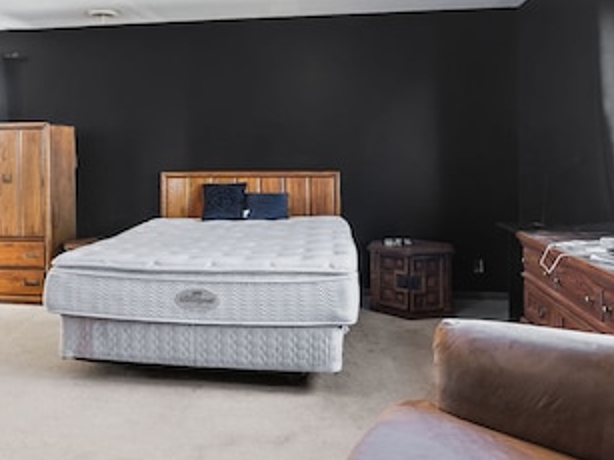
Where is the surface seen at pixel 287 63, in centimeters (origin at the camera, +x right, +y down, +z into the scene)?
(-18, -145, 505)

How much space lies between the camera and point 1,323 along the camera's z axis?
4.16 meters

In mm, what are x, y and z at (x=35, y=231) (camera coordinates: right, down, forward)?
(-2222, 7, 4698)

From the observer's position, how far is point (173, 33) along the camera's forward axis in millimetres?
5059

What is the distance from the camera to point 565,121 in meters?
4.01

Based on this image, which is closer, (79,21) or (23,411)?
(23,411)

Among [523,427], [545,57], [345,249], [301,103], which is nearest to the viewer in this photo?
[523,427]

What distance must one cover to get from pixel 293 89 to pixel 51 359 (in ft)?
9.49

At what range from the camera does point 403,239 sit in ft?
16.3

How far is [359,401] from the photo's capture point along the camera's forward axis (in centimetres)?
302

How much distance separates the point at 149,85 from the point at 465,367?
4291 millimetres

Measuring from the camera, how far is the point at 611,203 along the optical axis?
11.3 ft

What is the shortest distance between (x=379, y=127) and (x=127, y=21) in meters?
2.37

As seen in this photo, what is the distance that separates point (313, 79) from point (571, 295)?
2.96m

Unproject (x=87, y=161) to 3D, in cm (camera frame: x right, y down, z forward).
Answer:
(-201, -63, 524)

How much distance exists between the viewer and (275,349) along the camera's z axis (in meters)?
3.05

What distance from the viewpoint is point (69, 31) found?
508cm

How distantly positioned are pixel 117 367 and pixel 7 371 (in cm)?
59

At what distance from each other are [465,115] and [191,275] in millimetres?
2998

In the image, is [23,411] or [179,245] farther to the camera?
[179,245]

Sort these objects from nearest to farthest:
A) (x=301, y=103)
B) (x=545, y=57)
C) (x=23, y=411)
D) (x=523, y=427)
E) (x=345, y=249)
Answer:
(x=523, y=427), (x=23, y=411), (x=345, y=249), (x=545, y=57), (x=301, y=103)

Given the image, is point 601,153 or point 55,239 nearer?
point 601,153

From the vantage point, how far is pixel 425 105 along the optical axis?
506 centimetres
